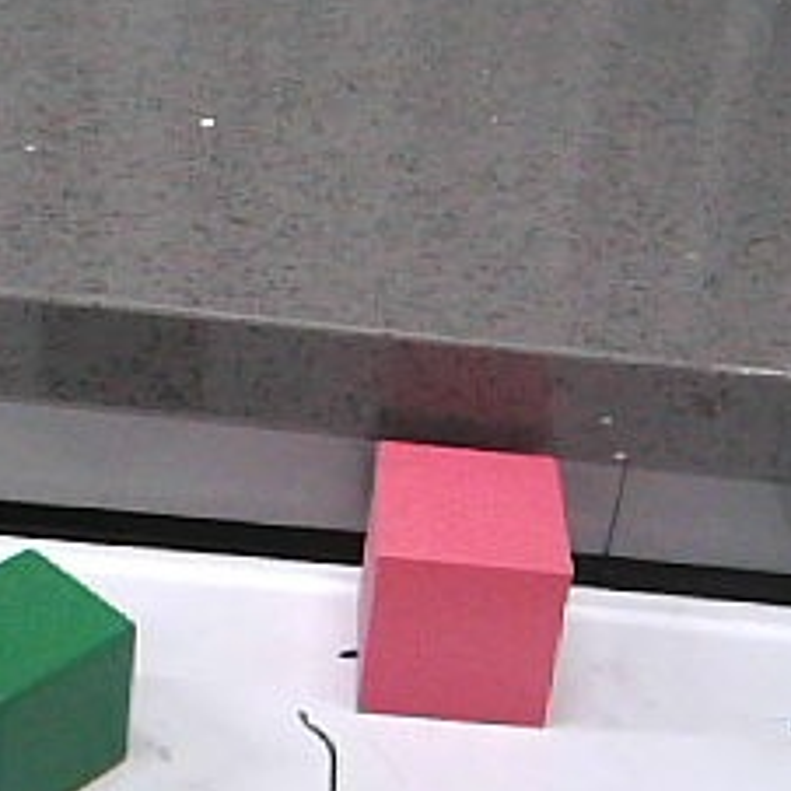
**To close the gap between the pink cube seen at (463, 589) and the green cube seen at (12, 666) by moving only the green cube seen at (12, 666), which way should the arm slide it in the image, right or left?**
Right

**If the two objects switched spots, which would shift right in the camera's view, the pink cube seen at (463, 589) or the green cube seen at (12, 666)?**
The green cube

